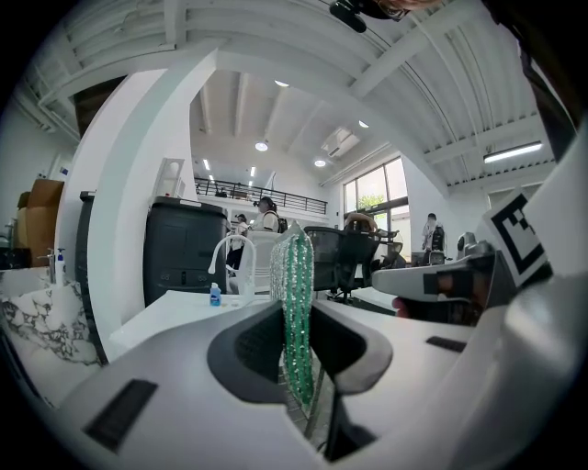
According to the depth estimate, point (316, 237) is 4.0 ft from the camera.
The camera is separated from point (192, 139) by 13.6 ft.
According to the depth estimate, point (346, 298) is 5.5 ft from the camera.
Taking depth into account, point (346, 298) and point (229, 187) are 19.5 ft apart.
